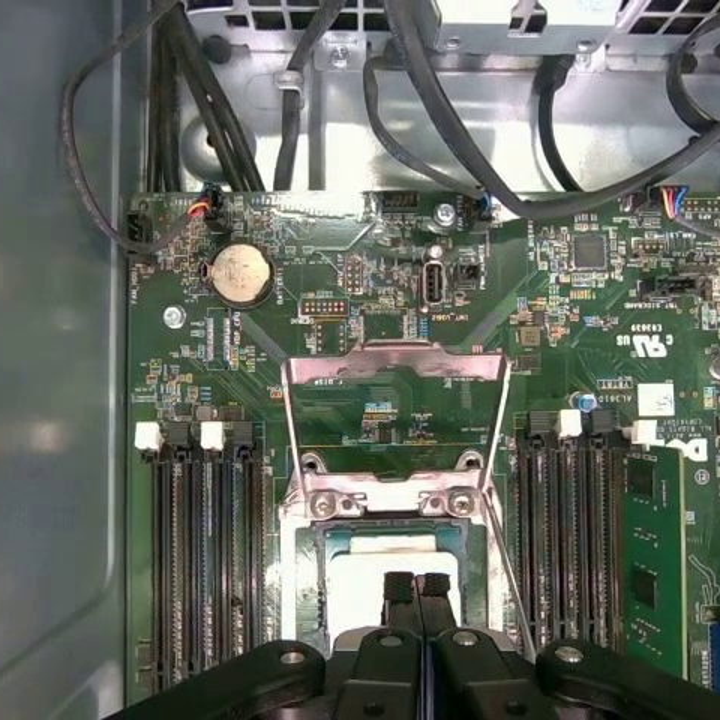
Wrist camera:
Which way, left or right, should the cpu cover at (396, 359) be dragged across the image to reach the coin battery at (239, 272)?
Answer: left
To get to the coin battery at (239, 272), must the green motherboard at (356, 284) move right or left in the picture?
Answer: left
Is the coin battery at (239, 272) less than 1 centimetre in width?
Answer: no
